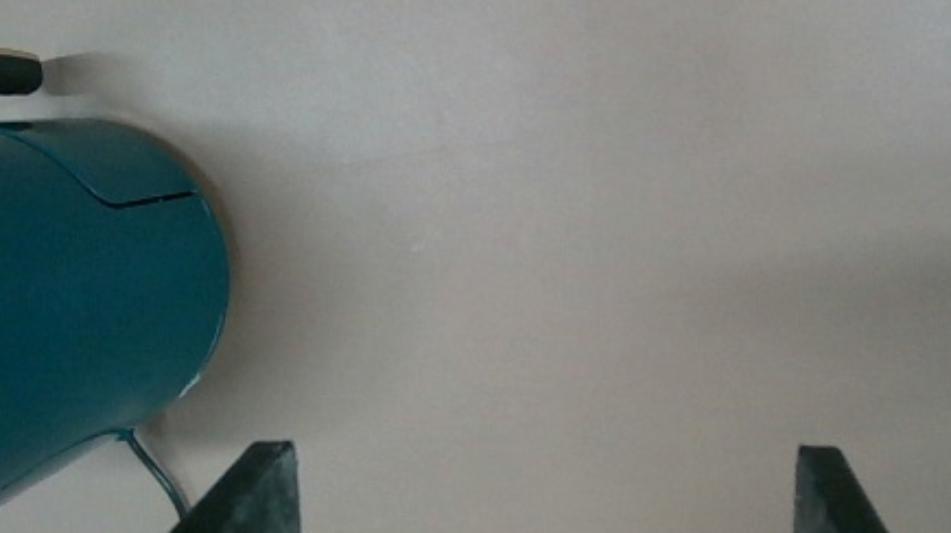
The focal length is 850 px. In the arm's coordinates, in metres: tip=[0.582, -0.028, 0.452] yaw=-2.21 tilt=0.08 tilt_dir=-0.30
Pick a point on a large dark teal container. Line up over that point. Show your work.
Large dark teal container: pixel (60, 258)
Spot straight below the gripper: (604, 257)
Gap right in the picture ≈ -0.286 m
Gap up in the picture ≈ 0.023 m
Picture right, in the arm's axes = (cos(yaw), sin(yaw)) = (cos(-2.21), sin(-2.21)) = (-0.597, -0.803)
Picture up, in the arm's axes = (-sin(yaw), cos(yaw)) = (0.803, -0.597)
Move = gap right × picture right + gap up × picture up = -0.286 × (-0.597, -0.803) + 0.023 × (0.803, -0.597) = (0.189, 0.216) m
Target = tip + move = (0.582, -0.028) + (0.189, 0.216) = (0.771, 0.188) m
Distance to move = √(0.189² + 0.216²) = 0.287 m
Lined up to begin with (within 0.02 m)? 0.287 ≥ 0.02, so no
